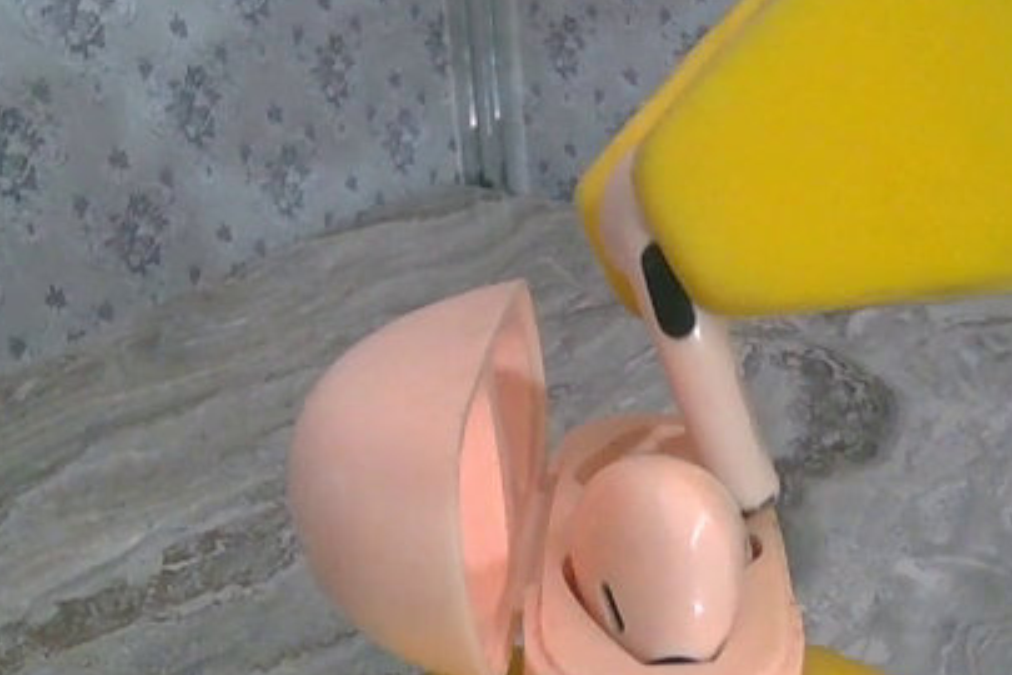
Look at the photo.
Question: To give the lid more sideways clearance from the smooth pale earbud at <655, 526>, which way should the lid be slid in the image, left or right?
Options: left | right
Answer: left

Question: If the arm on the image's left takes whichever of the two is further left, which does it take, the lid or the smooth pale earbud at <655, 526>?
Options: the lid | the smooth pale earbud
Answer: the lid

